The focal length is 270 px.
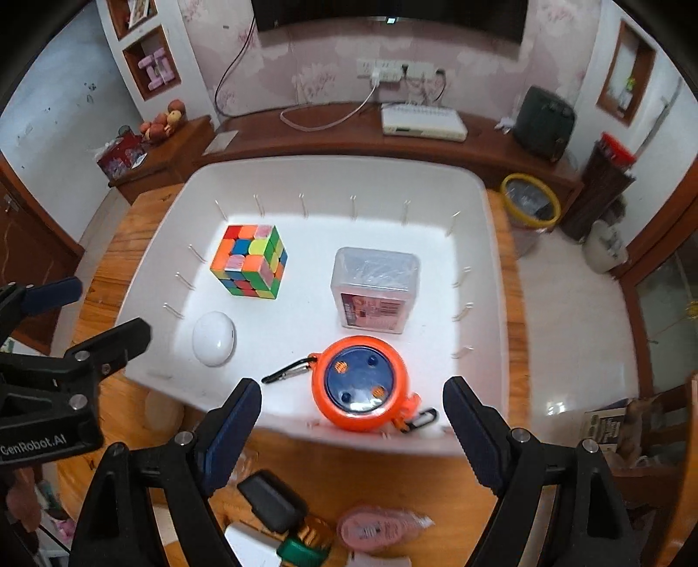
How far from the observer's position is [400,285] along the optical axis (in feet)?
0.567

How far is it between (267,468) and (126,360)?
0.546 ft

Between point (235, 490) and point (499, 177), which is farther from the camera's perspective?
point (499, 177)

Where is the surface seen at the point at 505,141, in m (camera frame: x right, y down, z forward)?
(0.643, -0.708, 0.847)

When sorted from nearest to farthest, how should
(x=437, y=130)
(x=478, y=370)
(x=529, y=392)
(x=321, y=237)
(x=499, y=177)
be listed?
(x=478, y=370) → (x=529, y=392) → (x=321, y=237) → (x=437, y=130) → (x=499, y=177)

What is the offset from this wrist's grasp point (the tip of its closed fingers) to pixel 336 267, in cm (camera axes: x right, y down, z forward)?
(-1.3, -6.4, 4.9)

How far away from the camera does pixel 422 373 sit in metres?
0.230

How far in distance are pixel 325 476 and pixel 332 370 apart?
0.321 feet

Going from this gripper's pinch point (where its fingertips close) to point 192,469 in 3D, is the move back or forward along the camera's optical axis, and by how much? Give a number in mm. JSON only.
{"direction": "back", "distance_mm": 71}

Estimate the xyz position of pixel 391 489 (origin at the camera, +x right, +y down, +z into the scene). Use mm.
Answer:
(32, 155, 192)

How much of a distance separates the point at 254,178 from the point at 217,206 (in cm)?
7.2

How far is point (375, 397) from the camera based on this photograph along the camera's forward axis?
0.192 metres

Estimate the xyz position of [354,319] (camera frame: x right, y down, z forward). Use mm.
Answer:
(1, 9, 223)

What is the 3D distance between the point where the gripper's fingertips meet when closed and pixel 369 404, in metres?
0.070

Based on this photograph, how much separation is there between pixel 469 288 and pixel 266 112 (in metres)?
1.347

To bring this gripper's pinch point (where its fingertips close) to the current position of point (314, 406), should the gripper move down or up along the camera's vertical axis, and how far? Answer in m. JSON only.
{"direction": "down", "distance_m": 0.049}

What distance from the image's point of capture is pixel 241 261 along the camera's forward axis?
0.224 m

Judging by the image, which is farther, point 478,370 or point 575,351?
point 575,351

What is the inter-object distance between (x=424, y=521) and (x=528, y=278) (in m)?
1.118

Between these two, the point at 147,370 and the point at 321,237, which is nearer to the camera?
the point at 147,370

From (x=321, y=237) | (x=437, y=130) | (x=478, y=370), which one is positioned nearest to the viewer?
(x=478, y=370)

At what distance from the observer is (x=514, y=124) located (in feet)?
2.814

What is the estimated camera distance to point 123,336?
8.9 centimetres

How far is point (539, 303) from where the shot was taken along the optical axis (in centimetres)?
93.7

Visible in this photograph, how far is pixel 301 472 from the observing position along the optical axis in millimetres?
201

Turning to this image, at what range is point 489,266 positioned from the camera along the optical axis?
18.7 centimetres

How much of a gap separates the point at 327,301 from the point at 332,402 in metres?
0.105
